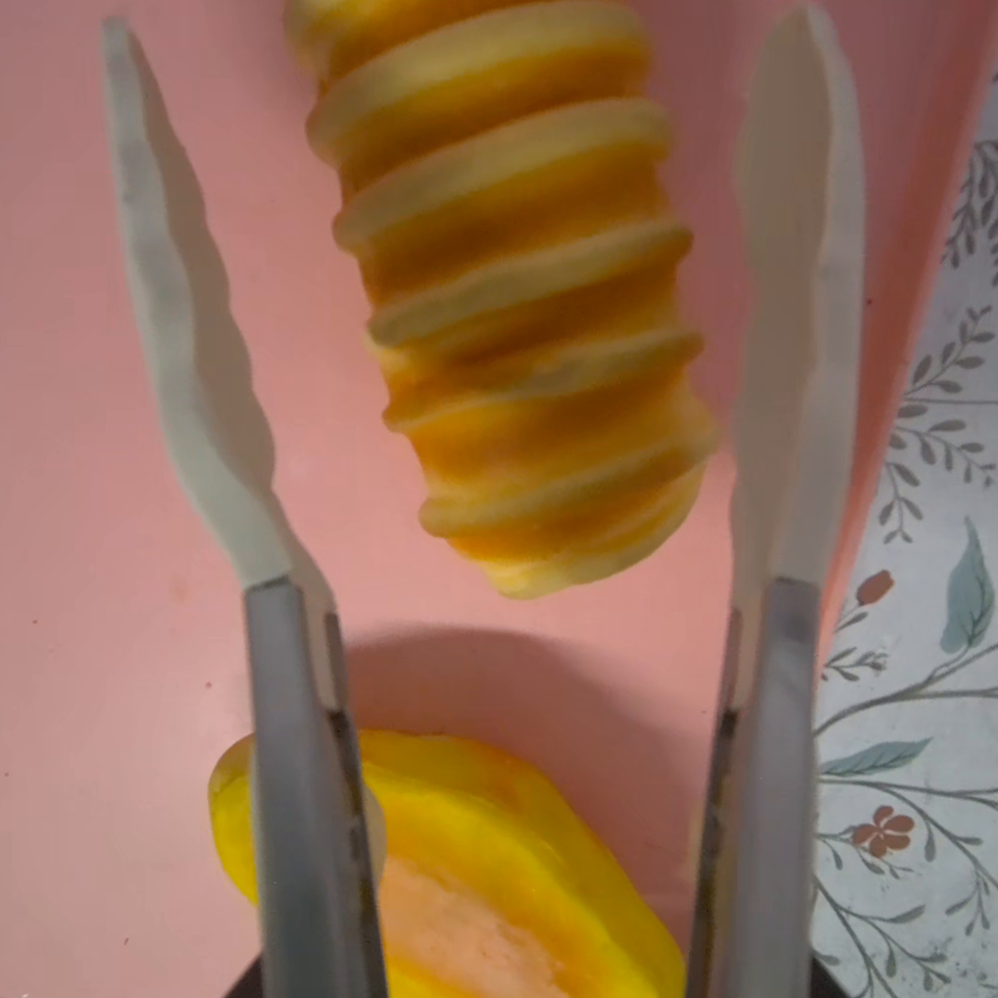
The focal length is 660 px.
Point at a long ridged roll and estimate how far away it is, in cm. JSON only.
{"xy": [489, 128], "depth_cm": 10.3}
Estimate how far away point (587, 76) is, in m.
0.104
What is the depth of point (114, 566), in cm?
17.3
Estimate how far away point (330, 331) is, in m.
0.154
